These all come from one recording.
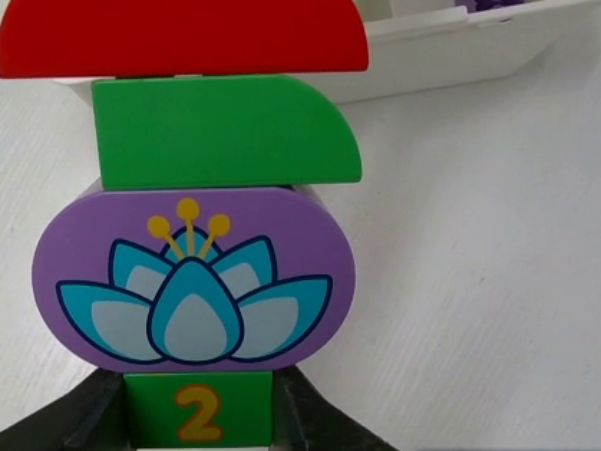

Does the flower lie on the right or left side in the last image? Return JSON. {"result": "left"}
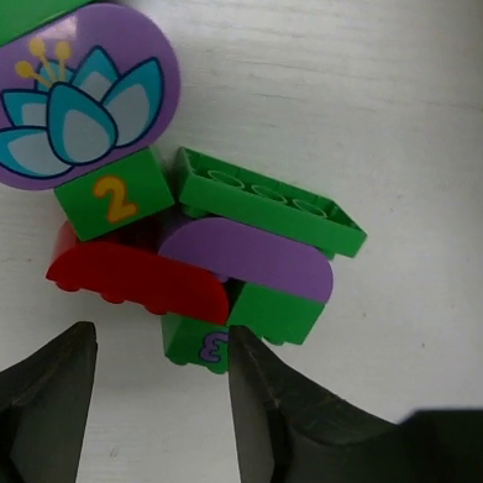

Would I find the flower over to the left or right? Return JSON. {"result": "left"}
